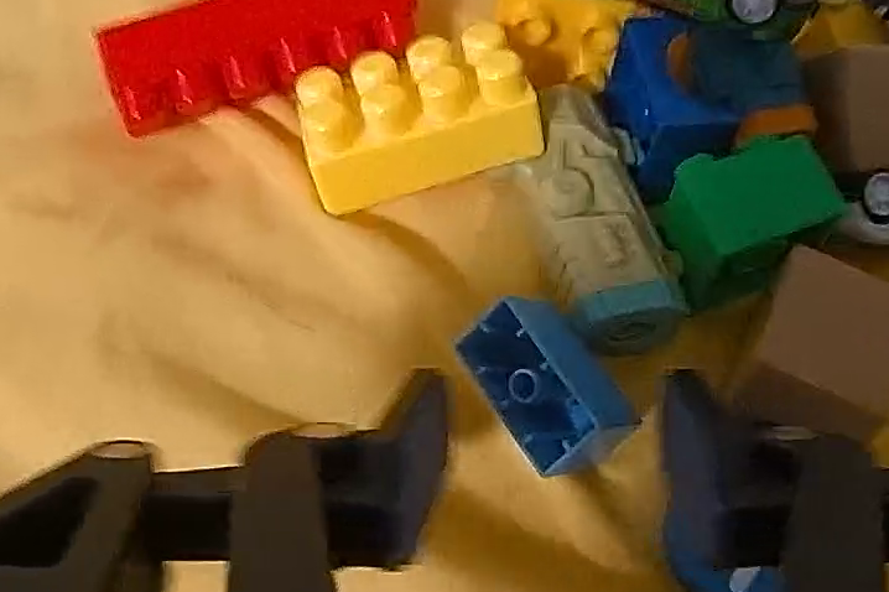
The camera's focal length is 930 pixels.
Q1. Is the blue block located at (557,400) narrow enough to grasp if the fingers open to 0.0094 m?
A1. No.

Q2. To get to the blue block located at (557,400), must the green block located at (737,211) move right or left in the picture?
A2. left

Q3. Direction in the image for moving the blue block located at (557,400) to the green block located at (737,211)? Answer up or down.
A3. up

